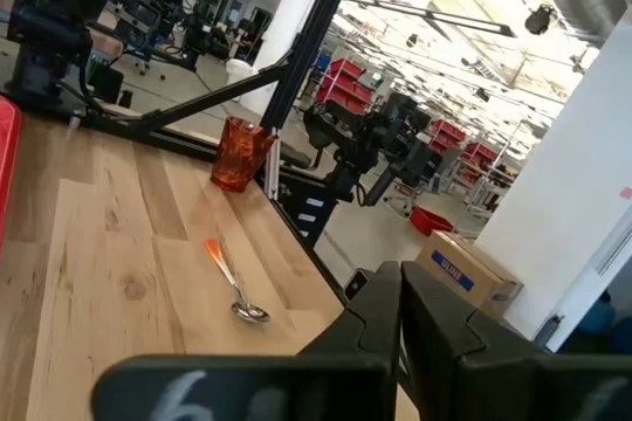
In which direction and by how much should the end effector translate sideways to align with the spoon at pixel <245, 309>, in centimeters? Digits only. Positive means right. -14.2
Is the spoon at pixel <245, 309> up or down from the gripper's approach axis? down
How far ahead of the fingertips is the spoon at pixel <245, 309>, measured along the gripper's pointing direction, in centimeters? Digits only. 24.4
